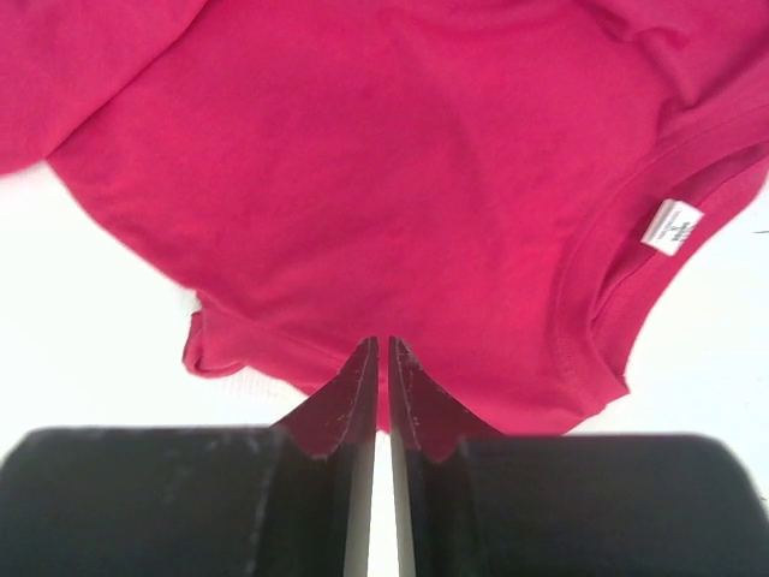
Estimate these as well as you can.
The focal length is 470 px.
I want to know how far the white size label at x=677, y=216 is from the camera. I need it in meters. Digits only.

0.233

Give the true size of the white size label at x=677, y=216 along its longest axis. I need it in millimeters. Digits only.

26

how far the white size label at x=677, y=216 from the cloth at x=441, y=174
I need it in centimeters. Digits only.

12.3

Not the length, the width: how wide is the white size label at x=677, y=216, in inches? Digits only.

0.7

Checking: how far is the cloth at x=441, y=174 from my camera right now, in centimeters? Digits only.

26.7

